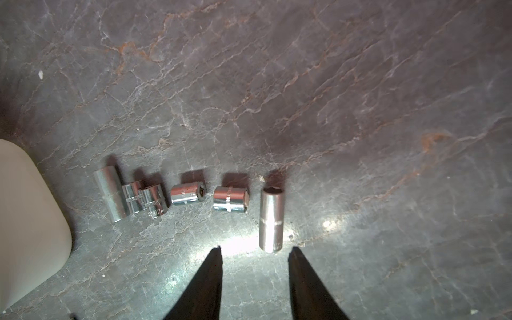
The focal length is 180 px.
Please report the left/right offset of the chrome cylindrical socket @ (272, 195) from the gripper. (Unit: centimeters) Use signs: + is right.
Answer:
1.4
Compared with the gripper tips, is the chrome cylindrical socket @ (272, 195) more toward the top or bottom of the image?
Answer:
top
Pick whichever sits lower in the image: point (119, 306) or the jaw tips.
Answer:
point (119, 306)
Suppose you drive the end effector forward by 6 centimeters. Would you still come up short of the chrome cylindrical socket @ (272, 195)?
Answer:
nope
